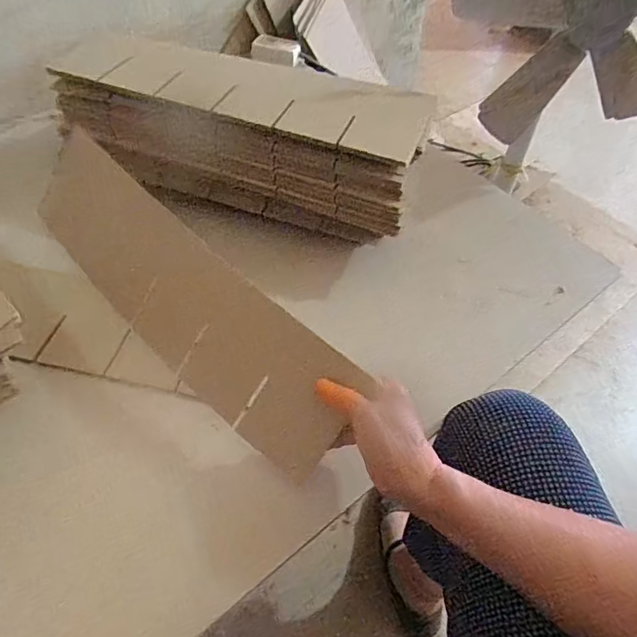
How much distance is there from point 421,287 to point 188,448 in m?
0.339

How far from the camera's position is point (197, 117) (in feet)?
1.771

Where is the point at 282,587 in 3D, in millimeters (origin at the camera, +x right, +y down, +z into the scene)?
(-56, 418, 726)

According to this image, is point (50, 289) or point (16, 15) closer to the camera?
point (50, 289)

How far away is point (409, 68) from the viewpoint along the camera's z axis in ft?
4.041

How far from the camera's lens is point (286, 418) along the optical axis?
0.411 meters

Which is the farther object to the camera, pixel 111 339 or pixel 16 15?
pixel 16 15

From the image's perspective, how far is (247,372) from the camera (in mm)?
420

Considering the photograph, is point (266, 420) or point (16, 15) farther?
point (16, 15)

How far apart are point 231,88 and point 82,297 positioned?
0.988 feet

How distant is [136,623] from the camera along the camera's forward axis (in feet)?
1.208

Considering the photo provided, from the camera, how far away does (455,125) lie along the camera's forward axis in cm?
148.6

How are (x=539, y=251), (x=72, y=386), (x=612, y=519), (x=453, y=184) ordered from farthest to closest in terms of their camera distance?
(x=453, y=184), (x=539, y=251), (x=72, y=386), (x=612, y=519)

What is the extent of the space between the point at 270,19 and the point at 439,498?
2.927ft

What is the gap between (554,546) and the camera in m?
0.313

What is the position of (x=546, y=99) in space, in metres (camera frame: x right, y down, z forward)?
(0.338, -0.325, 0.693)

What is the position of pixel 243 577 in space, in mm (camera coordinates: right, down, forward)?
(-62, 216, 390)

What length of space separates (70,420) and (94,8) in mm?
662

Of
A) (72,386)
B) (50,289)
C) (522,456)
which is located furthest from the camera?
(50,289)

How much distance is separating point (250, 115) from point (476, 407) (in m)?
0.396

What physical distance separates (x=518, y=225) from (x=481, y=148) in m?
0.815

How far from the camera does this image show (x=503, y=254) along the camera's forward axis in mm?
654

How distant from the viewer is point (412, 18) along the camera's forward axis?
44.71 inches
